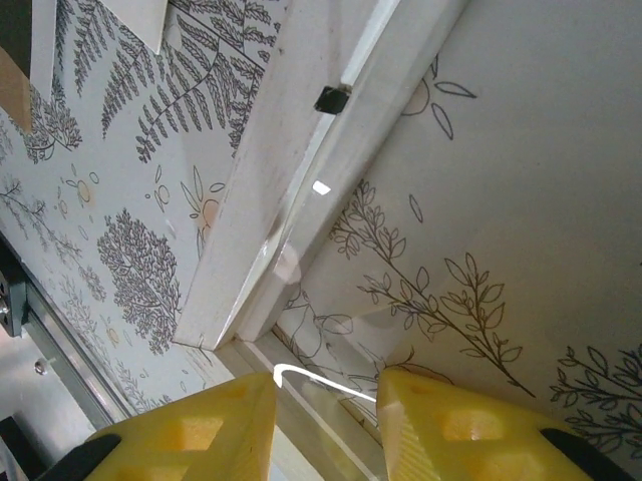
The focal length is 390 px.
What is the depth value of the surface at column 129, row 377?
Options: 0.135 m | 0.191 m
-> 0.191 m
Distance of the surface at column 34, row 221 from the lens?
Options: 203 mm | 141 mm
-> 203 mm
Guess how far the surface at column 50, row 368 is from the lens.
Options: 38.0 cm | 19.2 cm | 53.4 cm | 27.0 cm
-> 27.0 cm
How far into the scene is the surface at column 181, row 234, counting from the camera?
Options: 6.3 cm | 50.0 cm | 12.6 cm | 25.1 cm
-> 12.6 cm
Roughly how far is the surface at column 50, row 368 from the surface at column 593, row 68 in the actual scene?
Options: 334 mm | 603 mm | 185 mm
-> 334 mm
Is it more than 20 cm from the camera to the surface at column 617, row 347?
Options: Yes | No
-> No
